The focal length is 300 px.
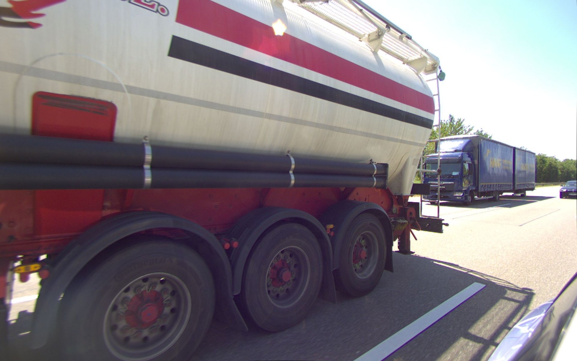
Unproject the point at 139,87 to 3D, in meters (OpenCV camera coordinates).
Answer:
(-0.99, -0.58, 2.03)

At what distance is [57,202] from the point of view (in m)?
2.20

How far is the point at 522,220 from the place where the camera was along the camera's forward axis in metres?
10.2

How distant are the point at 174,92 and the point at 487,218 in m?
12.0

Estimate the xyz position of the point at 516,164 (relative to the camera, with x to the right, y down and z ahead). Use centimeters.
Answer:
(1760, -90, 2270)

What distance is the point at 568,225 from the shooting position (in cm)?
939

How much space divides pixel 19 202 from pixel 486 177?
21.2 m

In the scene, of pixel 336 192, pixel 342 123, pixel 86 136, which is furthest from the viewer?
pixel 336 192

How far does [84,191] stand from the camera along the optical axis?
7.59 ft

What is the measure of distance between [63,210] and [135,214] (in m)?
0.49

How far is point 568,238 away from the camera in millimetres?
7295

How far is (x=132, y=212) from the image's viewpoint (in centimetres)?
251

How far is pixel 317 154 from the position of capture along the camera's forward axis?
11.8 feet

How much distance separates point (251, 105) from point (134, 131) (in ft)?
3.12

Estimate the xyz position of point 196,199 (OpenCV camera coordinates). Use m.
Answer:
(-0.84, 0.21, 2.87)

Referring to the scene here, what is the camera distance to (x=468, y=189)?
16.9 metres

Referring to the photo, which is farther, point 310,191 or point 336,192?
point 336,192

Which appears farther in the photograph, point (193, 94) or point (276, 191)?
point (276, 191)

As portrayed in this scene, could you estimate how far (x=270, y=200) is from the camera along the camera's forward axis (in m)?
3.48

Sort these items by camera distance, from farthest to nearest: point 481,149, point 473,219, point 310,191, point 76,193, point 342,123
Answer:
point 481,149 > point 473,219 > point 310,191 > point 342,123 > point 76,193

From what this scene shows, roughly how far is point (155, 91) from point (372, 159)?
315 centimetres

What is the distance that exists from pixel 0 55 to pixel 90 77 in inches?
16.2

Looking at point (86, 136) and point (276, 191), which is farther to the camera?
point (276, 191)
